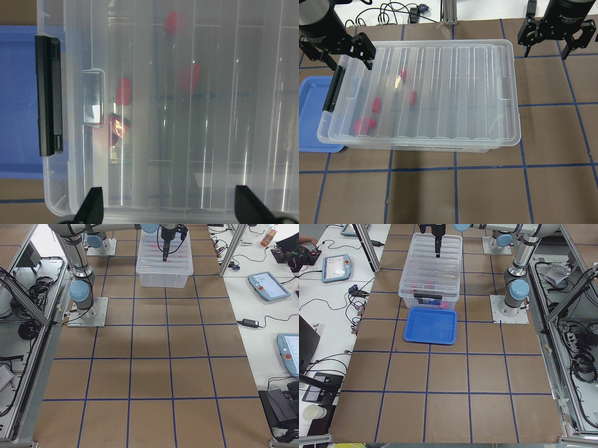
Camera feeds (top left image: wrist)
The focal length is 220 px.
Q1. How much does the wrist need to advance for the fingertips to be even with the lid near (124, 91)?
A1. Moving straight along its axis, the tool tip reaches the level of the lid near (124, 91) after 0.146 meters.

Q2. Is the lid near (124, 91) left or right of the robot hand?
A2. In the photo, the lid near (124, 91) is found to the left of the gripper.

